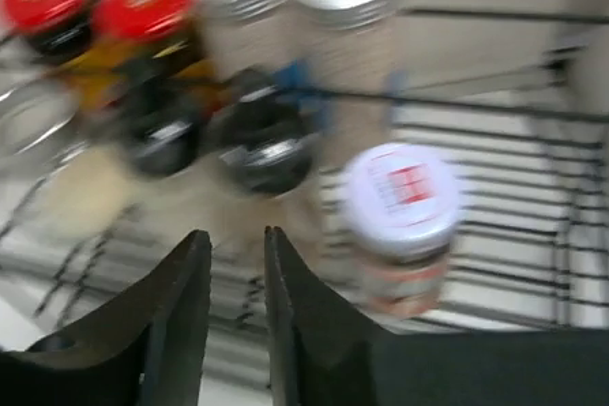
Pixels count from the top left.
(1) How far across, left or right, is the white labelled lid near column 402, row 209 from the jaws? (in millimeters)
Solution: right 75 mm
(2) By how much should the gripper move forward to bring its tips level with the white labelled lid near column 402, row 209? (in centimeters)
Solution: 6.8 cm
